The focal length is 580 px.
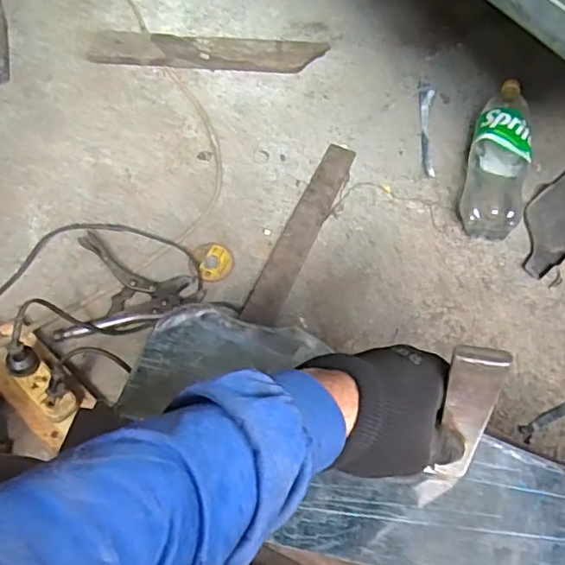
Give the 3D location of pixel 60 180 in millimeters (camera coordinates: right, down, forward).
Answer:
(-375, -173, 980)

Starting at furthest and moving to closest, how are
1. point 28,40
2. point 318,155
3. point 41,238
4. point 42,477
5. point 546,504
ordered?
point 28,40, point 318,155, point 41,238, point 546,504, point 42,477

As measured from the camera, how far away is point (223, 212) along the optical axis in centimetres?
96.1

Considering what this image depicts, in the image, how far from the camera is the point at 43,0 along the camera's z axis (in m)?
1.215

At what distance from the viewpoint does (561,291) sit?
0.919 m

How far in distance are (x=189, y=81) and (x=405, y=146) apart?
42.7 centimetres

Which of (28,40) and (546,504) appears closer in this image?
(546,504)

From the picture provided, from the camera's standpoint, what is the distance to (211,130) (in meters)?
1.046

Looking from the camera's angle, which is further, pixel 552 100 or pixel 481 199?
pixel 552 100

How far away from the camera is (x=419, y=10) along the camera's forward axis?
1.255 meters

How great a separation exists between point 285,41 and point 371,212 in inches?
16.52

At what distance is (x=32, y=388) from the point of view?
2.475 ft

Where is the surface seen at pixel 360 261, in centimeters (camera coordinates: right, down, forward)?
(12.5, -3.4, 92.8)

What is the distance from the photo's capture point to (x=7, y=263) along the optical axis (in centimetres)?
89.9

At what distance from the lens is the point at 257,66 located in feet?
3.693

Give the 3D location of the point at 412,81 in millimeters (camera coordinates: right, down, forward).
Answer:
(255, -394, 1138)

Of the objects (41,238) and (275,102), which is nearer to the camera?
(41,238)

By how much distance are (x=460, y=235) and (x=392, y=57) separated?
1.435 ft

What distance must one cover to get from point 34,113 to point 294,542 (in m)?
0.913

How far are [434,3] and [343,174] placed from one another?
0.540 meters

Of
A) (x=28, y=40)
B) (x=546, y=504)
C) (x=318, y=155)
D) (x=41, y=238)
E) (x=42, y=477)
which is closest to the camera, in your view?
(x=42, y=477)

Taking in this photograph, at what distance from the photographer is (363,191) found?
1.003 m

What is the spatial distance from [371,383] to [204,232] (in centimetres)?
62.0
